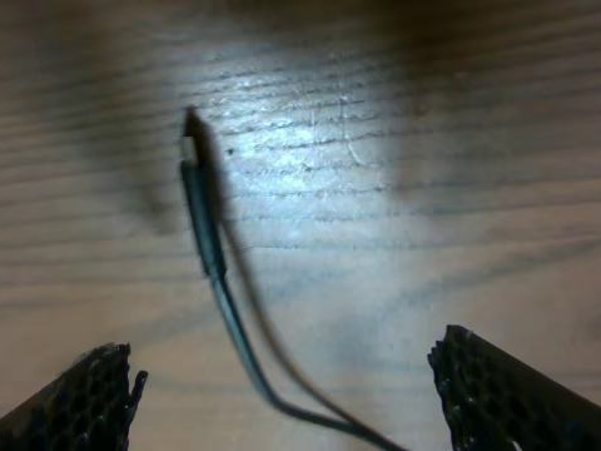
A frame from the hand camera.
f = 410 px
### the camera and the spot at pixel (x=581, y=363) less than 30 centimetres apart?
yes

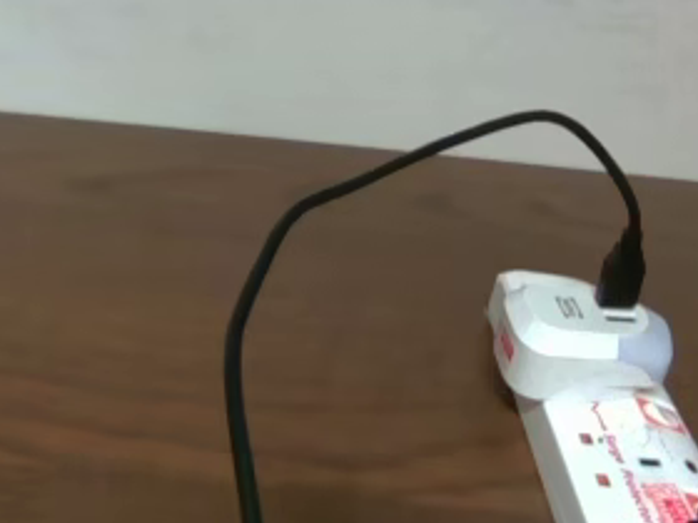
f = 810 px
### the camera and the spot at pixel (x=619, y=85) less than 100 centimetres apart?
yes

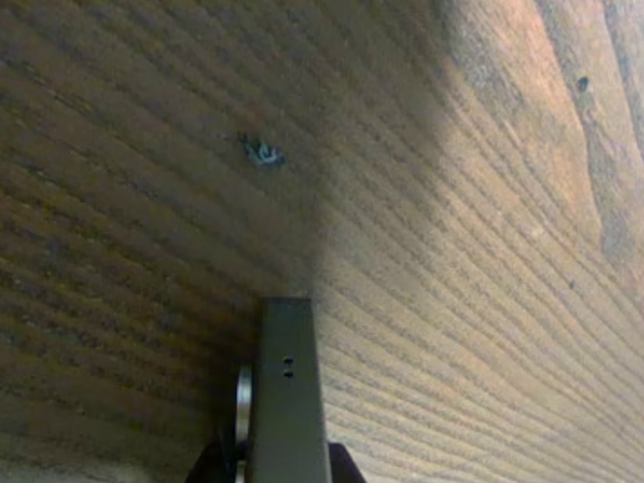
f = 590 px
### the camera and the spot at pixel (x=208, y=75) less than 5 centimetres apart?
no

